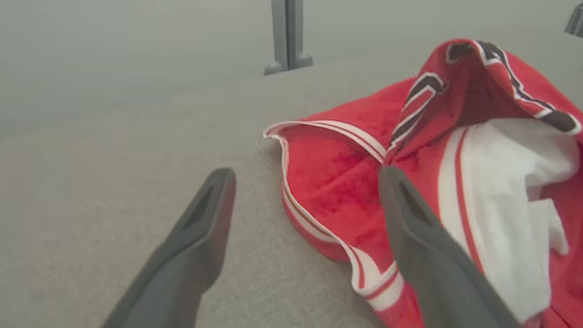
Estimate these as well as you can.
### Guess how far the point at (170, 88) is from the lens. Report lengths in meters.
about 0.692 m

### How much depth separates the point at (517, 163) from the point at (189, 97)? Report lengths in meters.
about 0.224 m

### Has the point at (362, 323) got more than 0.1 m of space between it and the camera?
yep

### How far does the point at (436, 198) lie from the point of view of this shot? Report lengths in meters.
about 0.204 m

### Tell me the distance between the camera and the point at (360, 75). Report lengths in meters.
about 0.429 m

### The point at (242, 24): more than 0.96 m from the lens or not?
nope

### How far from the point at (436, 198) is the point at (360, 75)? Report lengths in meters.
about 0.259 m

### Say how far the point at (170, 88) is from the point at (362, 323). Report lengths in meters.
about 0.602 m

